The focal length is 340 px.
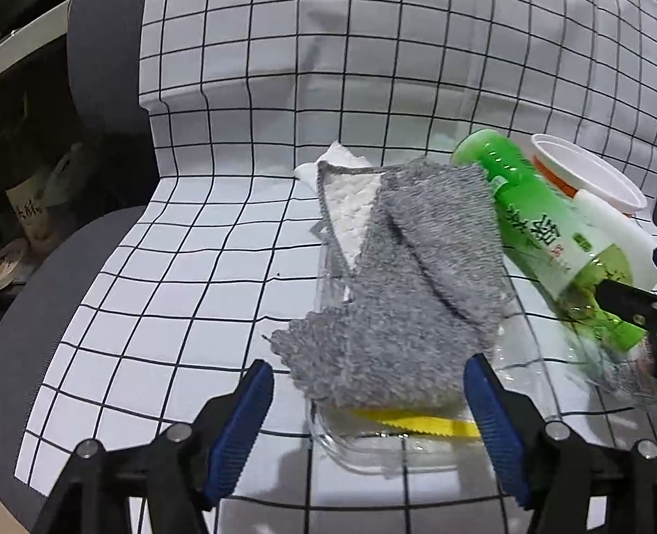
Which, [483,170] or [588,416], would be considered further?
[483,170]

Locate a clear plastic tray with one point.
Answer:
(369, 443)

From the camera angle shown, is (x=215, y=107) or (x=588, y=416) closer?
(x=588, y=416)

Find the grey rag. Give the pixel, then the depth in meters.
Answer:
[413,272], 0.189 meters

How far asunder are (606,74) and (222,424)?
19.07 inches

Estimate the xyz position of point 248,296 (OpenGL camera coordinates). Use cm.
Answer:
(-5.9, -2.1, -24.7)

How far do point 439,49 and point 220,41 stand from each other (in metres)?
0.213

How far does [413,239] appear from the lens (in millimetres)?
194

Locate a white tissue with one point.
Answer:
[334,156]

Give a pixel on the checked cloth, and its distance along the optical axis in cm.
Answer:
(236, 90), 29.9 cm

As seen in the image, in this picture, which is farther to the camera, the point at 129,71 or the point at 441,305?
the point at 129,71

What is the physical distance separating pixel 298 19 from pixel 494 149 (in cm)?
21.5

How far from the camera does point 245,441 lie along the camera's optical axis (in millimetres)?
85

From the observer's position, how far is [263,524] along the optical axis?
12.8cm

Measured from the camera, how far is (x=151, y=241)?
11.92 inches

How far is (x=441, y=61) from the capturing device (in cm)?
28.0

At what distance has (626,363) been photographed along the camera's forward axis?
0.574ft

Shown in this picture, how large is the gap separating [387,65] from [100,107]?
319 mm

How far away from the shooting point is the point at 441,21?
0.254 metres

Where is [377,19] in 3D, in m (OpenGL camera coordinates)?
(0.038, 0.233, -0.256)

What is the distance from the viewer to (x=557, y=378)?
0.553 feet
